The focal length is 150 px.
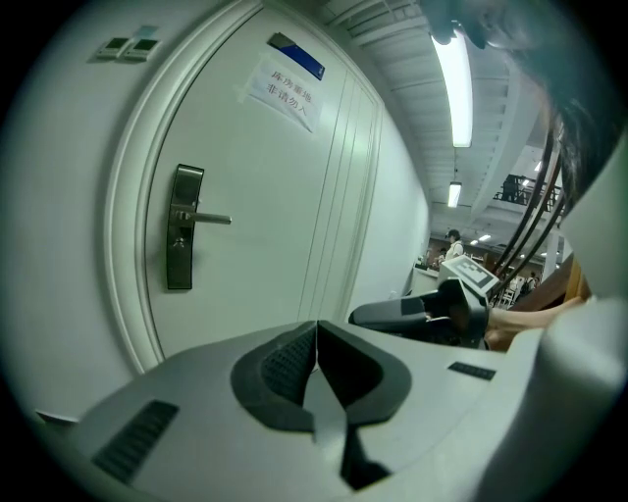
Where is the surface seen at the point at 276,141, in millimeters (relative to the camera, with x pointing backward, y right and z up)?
(-398, -123, 343)

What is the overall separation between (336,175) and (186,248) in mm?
609

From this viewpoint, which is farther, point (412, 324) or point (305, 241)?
point (305, 241)

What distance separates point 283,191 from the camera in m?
0.46

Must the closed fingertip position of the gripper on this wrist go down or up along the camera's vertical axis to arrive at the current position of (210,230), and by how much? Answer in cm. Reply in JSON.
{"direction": "up", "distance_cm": 10.5}

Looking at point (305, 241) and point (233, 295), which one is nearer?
point (233, 295)

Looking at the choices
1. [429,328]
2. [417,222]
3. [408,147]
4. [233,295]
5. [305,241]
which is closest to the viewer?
[429,328]

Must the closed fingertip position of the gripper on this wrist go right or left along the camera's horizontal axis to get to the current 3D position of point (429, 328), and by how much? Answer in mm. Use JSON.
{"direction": "right", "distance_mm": 106}

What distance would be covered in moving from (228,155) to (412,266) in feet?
9.87

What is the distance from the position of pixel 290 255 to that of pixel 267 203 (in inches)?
8.08

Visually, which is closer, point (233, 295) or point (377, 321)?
point (377, 321)

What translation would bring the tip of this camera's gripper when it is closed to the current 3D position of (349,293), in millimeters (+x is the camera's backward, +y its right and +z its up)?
(-747, 200, -209)

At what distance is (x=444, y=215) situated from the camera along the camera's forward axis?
331.1 centimetres

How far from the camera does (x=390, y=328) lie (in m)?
0.13

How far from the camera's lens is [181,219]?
27.7cm

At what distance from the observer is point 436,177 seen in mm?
2305

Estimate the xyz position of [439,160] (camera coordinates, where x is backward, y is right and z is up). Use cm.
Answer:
(-174.9, 199.3, 144.9)

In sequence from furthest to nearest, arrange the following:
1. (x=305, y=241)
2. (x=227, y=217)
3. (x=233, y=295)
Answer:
(x=305, y=241) → (x=233, y=295) → (x=227, y=217)

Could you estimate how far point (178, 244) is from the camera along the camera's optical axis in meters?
0.29

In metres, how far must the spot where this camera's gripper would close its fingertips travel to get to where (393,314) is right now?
0.08

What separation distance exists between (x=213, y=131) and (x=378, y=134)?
0.94 m

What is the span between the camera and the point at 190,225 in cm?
30.0

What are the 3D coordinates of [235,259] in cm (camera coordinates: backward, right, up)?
(-41.0, -23.5, -2.8)

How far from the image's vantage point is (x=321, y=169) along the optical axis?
0.55m

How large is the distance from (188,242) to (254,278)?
22.7 cm

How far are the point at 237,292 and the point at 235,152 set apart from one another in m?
0.42

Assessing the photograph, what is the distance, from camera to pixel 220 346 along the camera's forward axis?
0.06 meters
